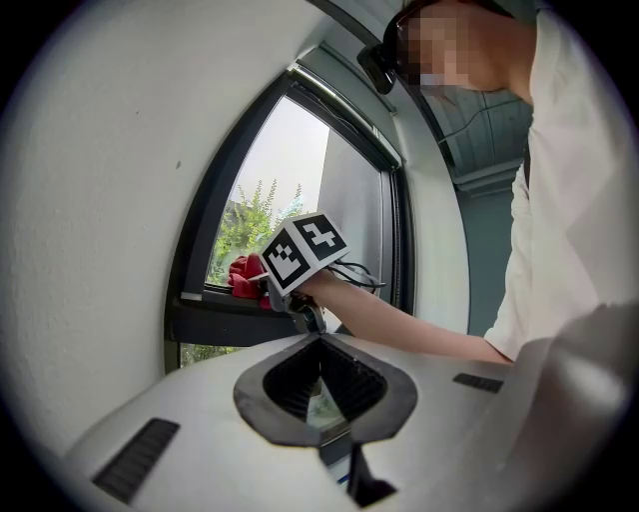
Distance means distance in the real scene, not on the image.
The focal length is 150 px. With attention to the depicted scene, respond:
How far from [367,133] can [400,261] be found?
61.0 centimetres

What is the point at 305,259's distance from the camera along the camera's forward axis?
0.482ft

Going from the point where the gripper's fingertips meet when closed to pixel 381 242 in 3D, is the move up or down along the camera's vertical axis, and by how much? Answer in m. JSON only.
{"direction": "up", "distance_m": 0.129}

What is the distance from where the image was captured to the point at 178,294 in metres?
0.17

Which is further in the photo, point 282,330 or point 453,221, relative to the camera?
point 453,221

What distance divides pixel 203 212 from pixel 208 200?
0.02m

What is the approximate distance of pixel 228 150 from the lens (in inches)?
8.79

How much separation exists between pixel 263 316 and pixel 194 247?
6.64 inches

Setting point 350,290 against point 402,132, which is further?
point 402,132

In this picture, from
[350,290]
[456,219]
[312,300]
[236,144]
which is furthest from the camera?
[456,219]

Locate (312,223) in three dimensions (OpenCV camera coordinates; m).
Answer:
(-0.006, -0.039, 0.166)

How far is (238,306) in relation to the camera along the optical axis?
0.754 feet

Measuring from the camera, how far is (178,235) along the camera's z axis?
155mm

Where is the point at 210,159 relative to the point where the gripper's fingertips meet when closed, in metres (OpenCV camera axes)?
(-0.173, -0.205, 0.069)

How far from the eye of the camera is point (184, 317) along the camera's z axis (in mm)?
183

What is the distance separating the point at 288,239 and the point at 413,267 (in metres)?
0.64

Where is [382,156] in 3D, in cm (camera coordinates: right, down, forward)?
(34.2, -53.2, 66.6)

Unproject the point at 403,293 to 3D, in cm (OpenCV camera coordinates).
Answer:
(37.1, 15.2, 58.9)

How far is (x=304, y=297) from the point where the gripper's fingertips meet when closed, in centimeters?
9.8

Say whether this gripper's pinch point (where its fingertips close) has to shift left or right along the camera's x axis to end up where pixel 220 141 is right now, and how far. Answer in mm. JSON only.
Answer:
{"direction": "left", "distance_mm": 166}

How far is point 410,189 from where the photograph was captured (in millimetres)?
691

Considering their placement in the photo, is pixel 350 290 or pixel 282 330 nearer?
pixel 350 290

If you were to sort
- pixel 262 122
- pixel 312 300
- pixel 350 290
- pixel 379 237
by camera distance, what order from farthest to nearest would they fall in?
1. pixel 379 237
2. pixel 262 122
3. pixel 312 300
4. pixel 350 290

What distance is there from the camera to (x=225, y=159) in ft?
0.73

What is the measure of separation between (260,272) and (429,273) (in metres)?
0.65

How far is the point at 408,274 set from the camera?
59.6 cm

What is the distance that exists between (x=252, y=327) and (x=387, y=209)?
755mm
